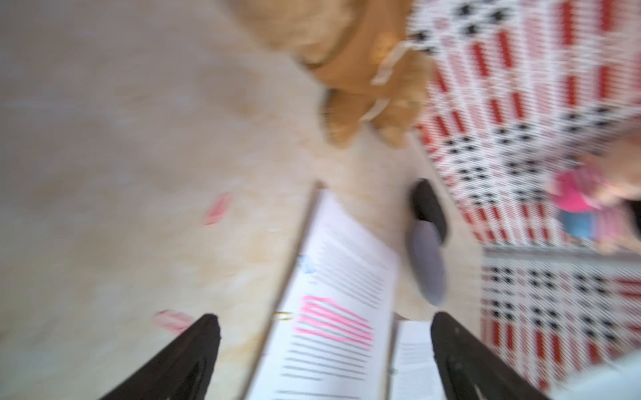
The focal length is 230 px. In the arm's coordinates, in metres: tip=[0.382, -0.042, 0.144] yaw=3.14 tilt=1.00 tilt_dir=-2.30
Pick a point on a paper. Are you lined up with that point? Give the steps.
Paper: pixel (328, 340)
Spot straight below the gripper: (212, 289)
Gap right in the image ≈ 0.134 m
Gap up in the image ≈ -0.068 m
Image right, in the arm's axes = (cos(yaw), sin(yaw)) = (cos(3.14), sin(3.14)) = (-1.000, 0.002)
Image up, in the arm's axes = (-sin(yaw), cos(yaw)) = (-0.002, -1.000)
Move = gap right * image right + gap up * image up = 0.134 * (-1.000, 0.002) + (-0.068) * (-0.002, -1.000) = (-0.134, 0.068) m
Goal = tip + move = (0.382, -0.042) + (-0.134, 0.068) = (0.248, 0.026) m
Length of the move = sqrt((-0.134)^2 + 0.068^2) = 0.150 m
Lined up (within 0.02 m)? 0.150 >= 0.02, so no
